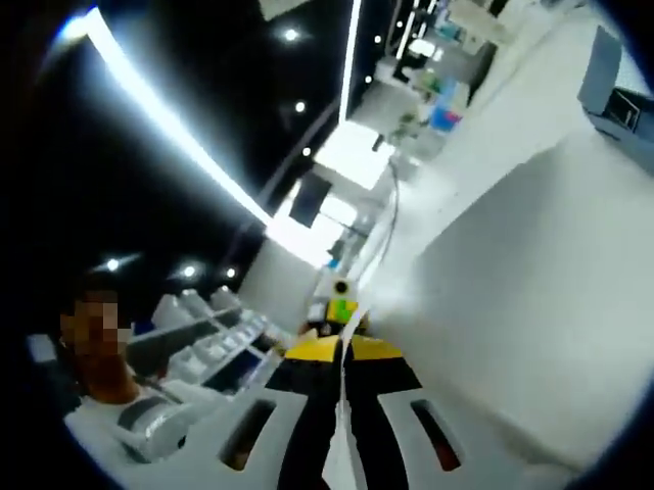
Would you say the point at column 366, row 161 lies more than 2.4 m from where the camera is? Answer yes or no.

yes

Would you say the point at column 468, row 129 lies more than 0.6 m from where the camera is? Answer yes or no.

no

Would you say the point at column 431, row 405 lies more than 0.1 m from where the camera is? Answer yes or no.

no

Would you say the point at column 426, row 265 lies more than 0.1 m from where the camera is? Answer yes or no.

yes

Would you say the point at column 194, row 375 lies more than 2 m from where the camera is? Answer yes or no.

no

